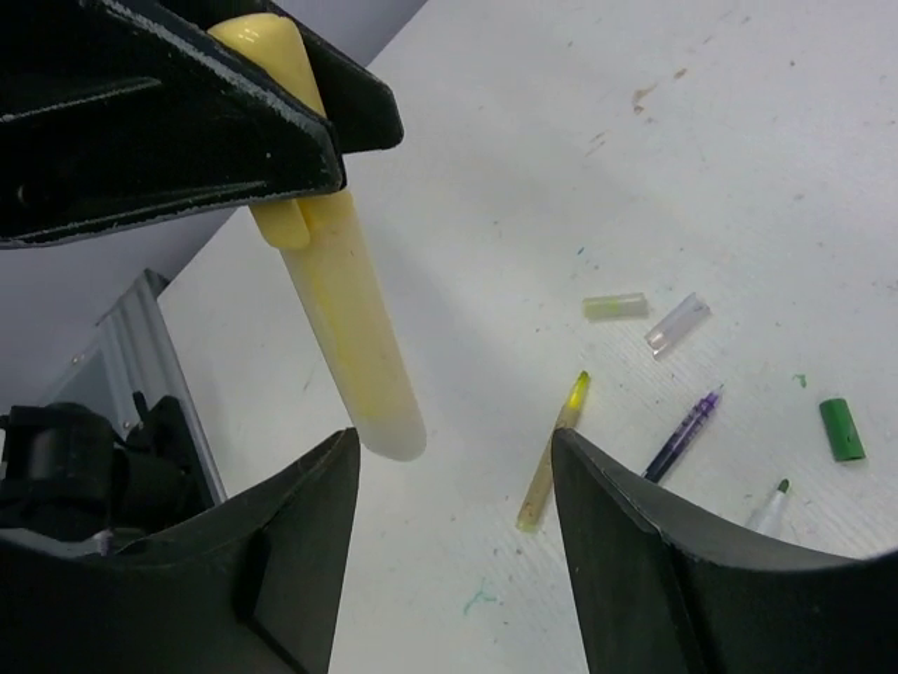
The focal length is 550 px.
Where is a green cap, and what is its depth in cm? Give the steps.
Location: (846, 445)
Edges: (831, 399), (851, 460)
Size in the image = √((851 - 831)² + (460 - 399)²) = 64 px
True size ≈ 3.1 cm
Distance from the camera = focal length × true size / size in the image = 550 × 3.1 / 64 = 26.6 cm
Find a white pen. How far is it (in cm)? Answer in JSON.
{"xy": [765, 520], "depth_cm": 27.8}
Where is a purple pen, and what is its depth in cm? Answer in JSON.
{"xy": [675, 448], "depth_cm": 30.8}
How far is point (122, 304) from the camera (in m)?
0.649
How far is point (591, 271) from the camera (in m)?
0.377
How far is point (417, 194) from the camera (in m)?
0.482
